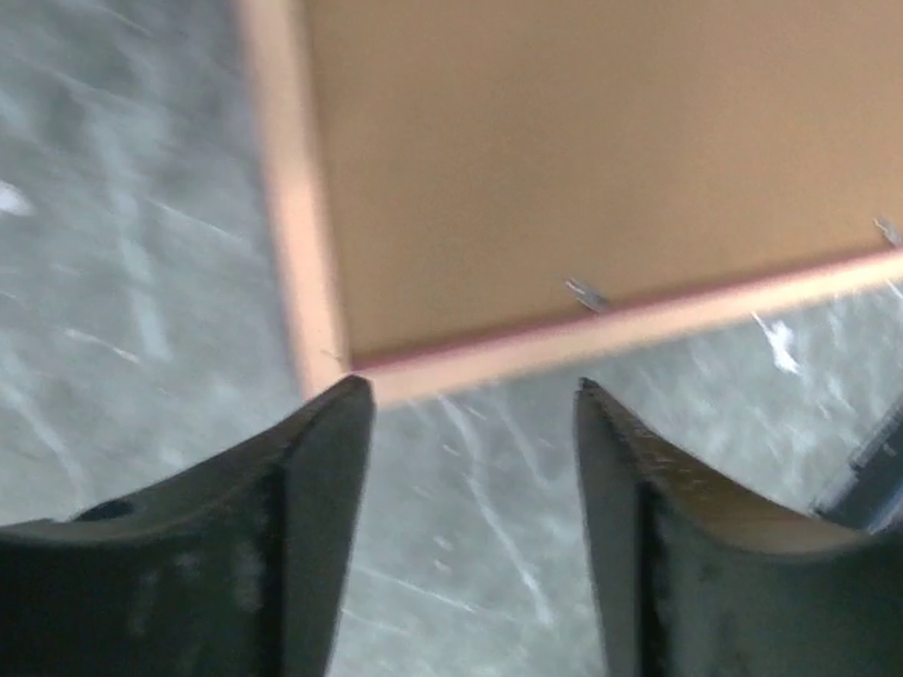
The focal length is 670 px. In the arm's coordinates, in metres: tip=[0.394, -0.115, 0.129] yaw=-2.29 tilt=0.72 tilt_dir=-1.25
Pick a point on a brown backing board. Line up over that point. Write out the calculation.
Brown backing board: pixel (636, 116)
Spot straight below the gripper: (358, 280)
Error right in the picture ≈ 0.119 m
Error up in the picture ≈ 0.062 m
Picture right, in the arm's axes = (cos(yaw), sin(yaw)) = (cos(-2.29), sin(-2.29)) = (-0.659, -0.752)
Picture up, in the arm's axes = (-sin(yaw), cos(yaw)) = (0.752, -0.659)
Move = error right × picture right + error up × picture up = 0.119 × (-0.659, -0.752) + 0.062 × (0.752, -0.659) = (-0.032, -0.130) m
Target = tip + move = (0.394, -0.115) + (-0.032, -0.130) = (0.362, -0.245) m
Distance to move = √((-0.032)² + (-0.130)²) = 0.134 m
Lined up to begin with (within 0.02 m)? 0.134 ≥ 0.02, so no
